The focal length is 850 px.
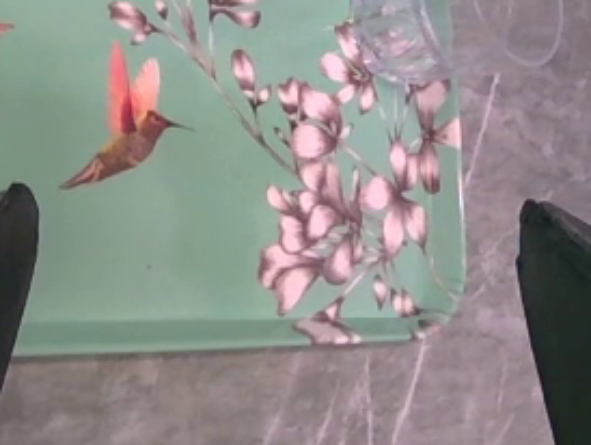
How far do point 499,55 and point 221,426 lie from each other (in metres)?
0.312

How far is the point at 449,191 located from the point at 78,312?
244mm

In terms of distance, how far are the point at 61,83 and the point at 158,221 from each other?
7.2cm

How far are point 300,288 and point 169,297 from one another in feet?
0.249

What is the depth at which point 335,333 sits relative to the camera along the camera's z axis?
0.420 meters

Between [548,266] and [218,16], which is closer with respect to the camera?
[548,266]

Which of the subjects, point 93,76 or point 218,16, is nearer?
point 93,76

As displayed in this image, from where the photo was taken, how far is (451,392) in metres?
0.495

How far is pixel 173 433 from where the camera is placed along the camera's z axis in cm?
37.4

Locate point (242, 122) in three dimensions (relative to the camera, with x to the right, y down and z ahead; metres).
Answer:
(-0.025, -0.049, 0.405)

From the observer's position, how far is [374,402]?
454 millimetres

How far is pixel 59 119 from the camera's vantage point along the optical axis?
342 mm

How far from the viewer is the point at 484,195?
1.751ft

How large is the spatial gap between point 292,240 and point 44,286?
0.423ft

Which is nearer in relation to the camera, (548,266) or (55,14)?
(548,266)

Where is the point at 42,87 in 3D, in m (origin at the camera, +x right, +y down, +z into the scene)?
(-0.102, -0.055, 0.338)

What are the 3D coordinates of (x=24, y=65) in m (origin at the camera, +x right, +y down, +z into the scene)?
(-0.108, -0.063, 0.333)

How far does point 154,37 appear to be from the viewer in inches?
14.73

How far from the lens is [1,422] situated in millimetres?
325

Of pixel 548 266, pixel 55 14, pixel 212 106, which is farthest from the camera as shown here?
pixel 212 106

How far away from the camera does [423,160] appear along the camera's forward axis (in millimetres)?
491

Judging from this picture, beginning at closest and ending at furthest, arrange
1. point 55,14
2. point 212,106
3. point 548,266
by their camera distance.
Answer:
point 548,266 → point 55,14 → point 212,106

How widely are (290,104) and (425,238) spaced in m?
0.120
